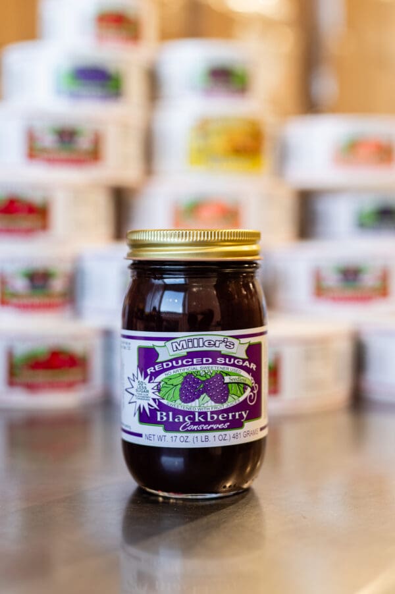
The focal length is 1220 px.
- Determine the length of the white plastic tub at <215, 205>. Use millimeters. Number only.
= 149
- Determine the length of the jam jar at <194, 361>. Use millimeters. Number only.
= 139
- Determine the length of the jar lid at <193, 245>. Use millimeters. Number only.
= 69
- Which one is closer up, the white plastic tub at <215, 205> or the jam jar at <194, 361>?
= jam jar
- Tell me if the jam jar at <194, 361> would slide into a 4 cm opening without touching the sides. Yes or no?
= No
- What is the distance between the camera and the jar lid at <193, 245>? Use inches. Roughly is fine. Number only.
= 25
